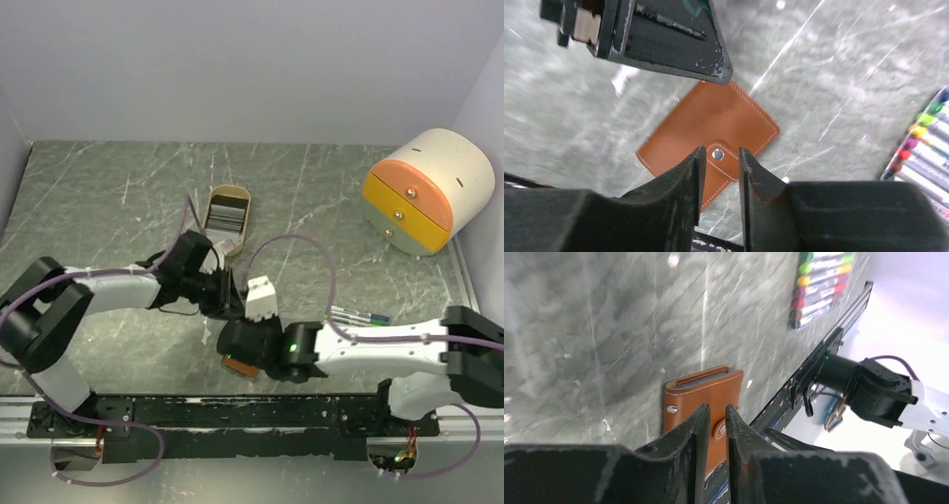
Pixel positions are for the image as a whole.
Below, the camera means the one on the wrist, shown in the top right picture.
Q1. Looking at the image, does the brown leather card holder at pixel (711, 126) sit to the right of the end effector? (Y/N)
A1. N

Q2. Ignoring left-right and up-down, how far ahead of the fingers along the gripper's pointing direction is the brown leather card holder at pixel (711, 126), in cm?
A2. around 4.2 cm

